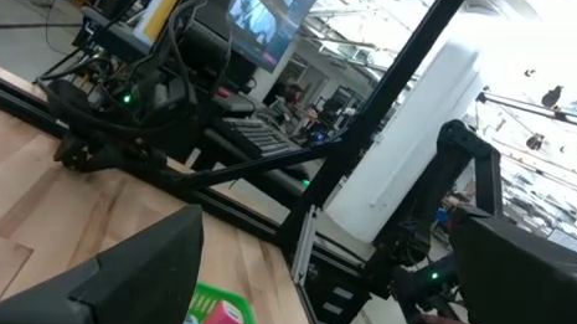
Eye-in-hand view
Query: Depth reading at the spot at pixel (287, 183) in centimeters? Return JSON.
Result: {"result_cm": 99.3}
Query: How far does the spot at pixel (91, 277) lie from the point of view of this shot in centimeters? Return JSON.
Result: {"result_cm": 6.7}
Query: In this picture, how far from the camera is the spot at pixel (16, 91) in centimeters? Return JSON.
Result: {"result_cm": 63.3}
